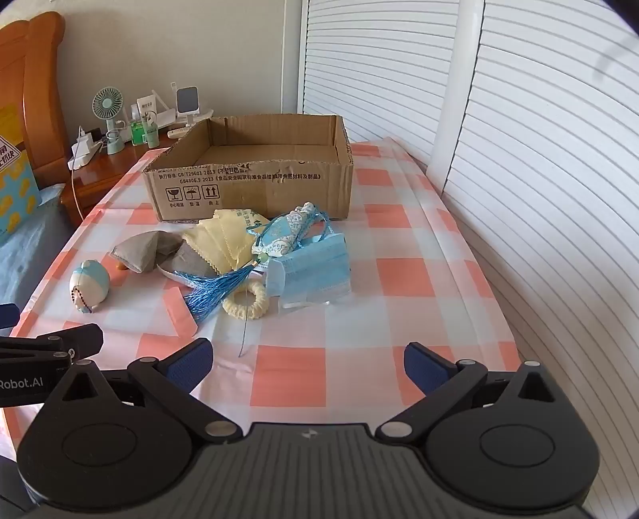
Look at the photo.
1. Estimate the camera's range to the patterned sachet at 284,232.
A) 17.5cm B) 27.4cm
B
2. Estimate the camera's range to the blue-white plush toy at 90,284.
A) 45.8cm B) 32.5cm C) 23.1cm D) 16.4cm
C
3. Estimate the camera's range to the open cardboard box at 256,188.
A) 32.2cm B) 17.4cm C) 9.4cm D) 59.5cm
A
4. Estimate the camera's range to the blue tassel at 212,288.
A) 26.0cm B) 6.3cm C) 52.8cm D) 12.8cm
A
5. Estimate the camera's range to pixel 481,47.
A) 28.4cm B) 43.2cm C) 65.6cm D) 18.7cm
A
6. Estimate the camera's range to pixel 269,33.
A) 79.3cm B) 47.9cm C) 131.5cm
A
